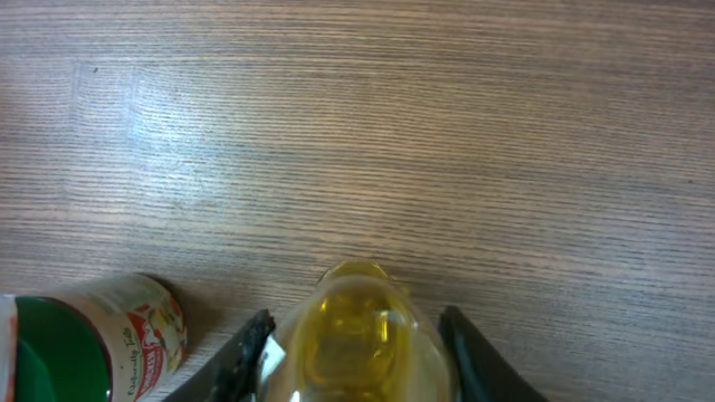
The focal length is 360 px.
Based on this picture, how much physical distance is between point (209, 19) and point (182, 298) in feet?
0.525

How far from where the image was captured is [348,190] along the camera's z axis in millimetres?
198

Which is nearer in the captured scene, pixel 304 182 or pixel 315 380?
pixel 315 380

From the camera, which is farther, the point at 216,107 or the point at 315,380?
the point at 216,107

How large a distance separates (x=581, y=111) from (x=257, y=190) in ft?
0.593

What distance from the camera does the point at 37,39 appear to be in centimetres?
21.4

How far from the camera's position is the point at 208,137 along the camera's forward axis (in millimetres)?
204

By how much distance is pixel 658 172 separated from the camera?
0.189 m

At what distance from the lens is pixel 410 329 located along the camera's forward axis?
0.082 metres

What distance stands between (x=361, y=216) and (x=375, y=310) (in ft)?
0.380

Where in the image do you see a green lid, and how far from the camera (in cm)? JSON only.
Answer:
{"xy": [91, 342], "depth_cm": 13.6}

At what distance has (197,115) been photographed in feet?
0.674

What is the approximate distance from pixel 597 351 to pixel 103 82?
0.312 m

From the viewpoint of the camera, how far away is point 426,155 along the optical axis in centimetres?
19.7

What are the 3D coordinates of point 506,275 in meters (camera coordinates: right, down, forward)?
(0.078, 0.039, 0.191)

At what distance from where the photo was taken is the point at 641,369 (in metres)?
0.186

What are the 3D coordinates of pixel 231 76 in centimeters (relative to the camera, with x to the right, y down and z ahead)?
(-7.2, -7.1, 20.5)
